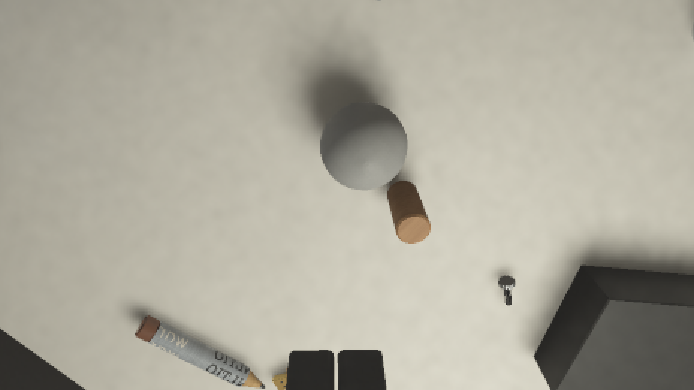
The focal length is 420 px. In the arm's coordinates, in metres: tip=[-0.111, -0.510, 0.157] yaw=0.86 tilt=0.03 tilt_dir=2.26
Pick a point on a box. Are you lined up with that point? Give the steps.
Box: at (633, 335)
Spot straight below the gripper: (332, 173)
Gap right in the picture ≈ 0.171 m
Gap up in the picture ≈ -0.105 m
Picture right, in the arm's axes = (cos(yaw), sin(yaw)) = (cos(0.86), sin(0.86)) = (0.652, 0.758)
Picture up, in the arm's axes = (-sin(yaw), cos(yaw)) = (-0.758, 0.652)
Move = gap right · picture right + gap up · picture up = 0.171 · (0.652, 0.758) + (-0.105) · (-0.758, 0.652) = (0.191, 0.061) m
Goal = tip + move = (-0.111, -0.510) + (0.191, 0.061) = (0.080, -0.449) m
Distance to move = √(0.191² + 0.061²) = 0.201 m
Lined up (within 0.02 m)? 0.201 ≥ 0.02, so no
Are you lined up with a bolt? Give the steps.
Bolt: at (507, 284)
Spot straight below the gripper: (332, 173)
Gap right in the picture ≈ 0.104 m
Gap up in the picture ≈ -0.085 m
Picture right, in the arm's axes = (cos(yaw), sin(yaw)) = (cos(0.86), sin(0.86)) = (0.652, 0.758)
Picture up, in the arm's axes = (-sin(yaw), cos(yaw)) = (-0.758, 0.652)
Move = gap right · picture right + gap up · picture up = 0.104 · (0.652, 0.758) + (-0.085) · (-0.758, 0.652) = (0.132, 0.023) m
Goal = tip + move = (-0.111, -0.510) + (0.132, 0.023) = (0.021, -0.487) m
Distance to move = √(0.132² + 0.023²) = 0.134 m
Lined up (within 0.02 m)? 0.134 ≥ 0.02, so no
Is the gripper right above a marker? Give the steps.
Marker: at (196, 353)
Spot straight below the gripper: (332, 173)
Gap right in the picture ≈ -0.090 m
Gap up in the picture ≈ -0.134 m
Picture right, in the arm's axes = (cos(yaw), sin(yaw)) = (cos(0.86), sin(0.86)) = (0.652, 0.758)
Picture up, in the arm's axes = (-sin(yaw), cos(yaw)) = (-0.758, 0.652)
Move = gap right · picture right + gap up · picture up = -0.090 · (0.652, 0.758) + (-0.134) · (-0.758, 0.652) = (0.043, -0.156) m
Goal = tip + move = (-0.111, -0.510) + (0.043, -0.156) = (-0.068, -0.666) m
Distance to move = √(0.043² + (-0.156)²) = 0.162 m
Lined up (within 0.02 m)? 0.162 ≥ 0.02, so no
